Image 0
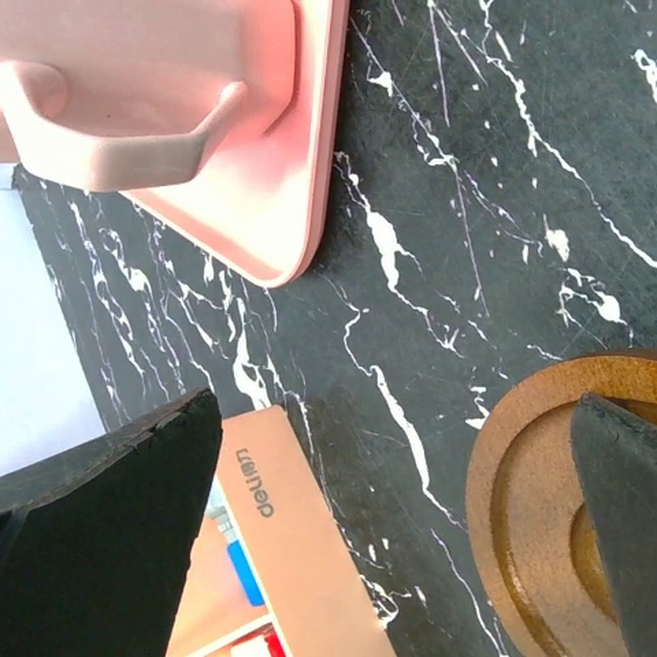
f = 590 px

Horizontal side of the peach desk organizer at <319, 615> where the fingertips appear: right
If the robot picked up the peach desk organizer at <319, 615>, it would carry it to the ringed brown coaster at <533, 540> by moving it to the right in the frame.
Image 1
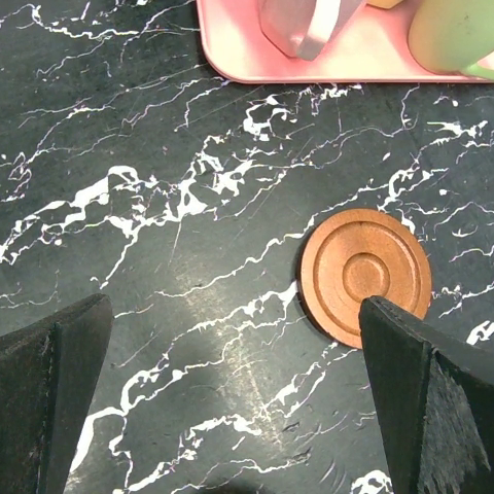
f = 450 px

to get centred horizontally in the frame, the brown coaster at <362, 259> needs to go left.
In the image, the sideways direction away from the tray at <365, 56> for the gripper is left.
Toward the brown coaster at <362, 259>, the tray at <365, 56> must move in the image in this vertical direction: down.
